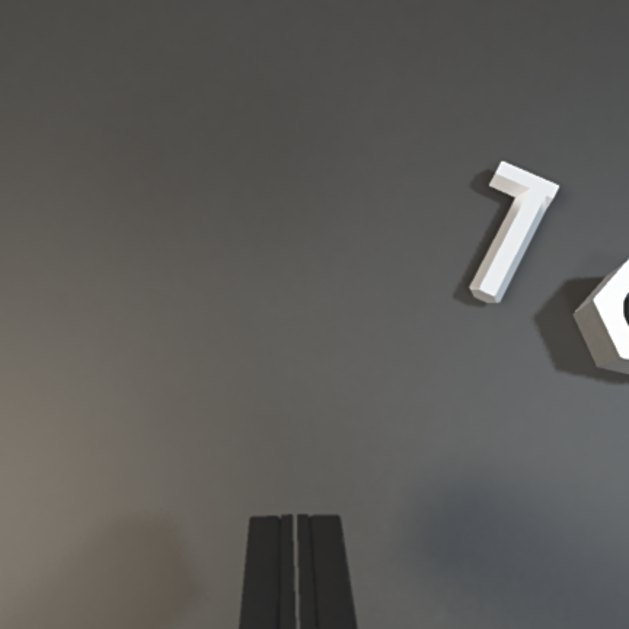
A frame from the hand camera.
### Next target the hex key located at column 511, row 229: what gripper-frame move gets the fingertips there?
Right 5.9 cm; up 5.0 cm; forward 7.0 cm

### Lining up with the spot at pixel column 568, row 331 — what's the left/right and up/down move for the gripper?
Right 7.3 cm; up 2.4 cm

### How much more must the gripper move forward for its fingers to be level with the spot at pixel column 568, row 331?
About 6.1 cm

